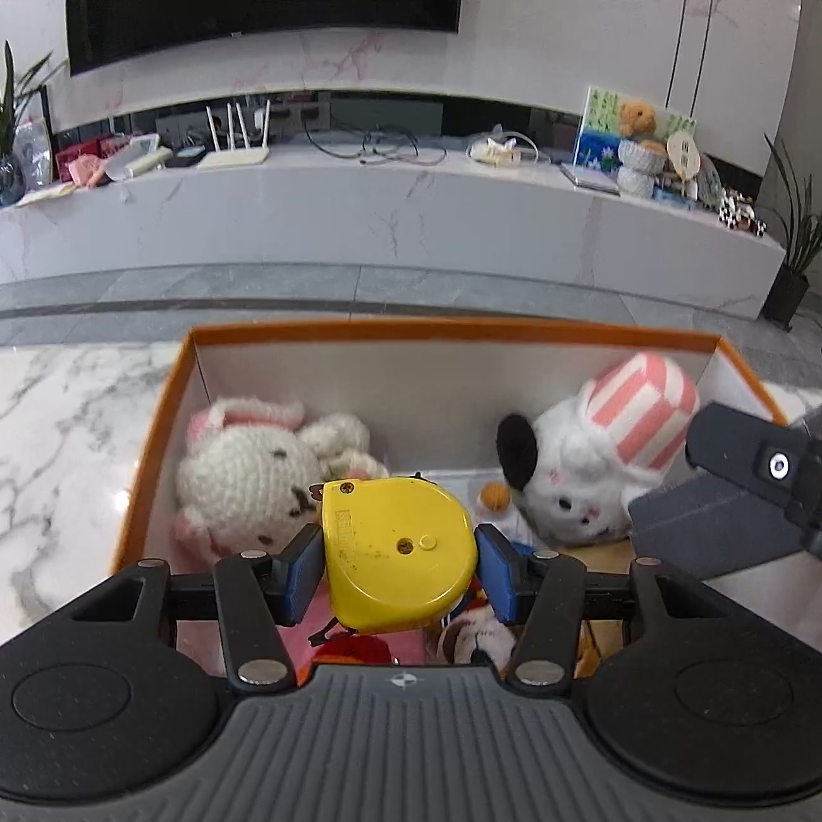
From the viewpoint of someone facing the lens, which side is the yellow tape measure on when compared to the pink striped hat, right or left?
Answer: Right.
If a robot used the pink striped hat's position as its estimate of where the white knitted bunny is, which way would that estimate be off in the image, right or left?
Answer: Right.
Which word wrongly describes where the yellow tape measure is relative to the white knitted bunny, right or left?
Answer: Left.
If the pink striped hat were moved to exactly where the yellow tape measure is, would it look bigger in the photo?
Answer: Yes.
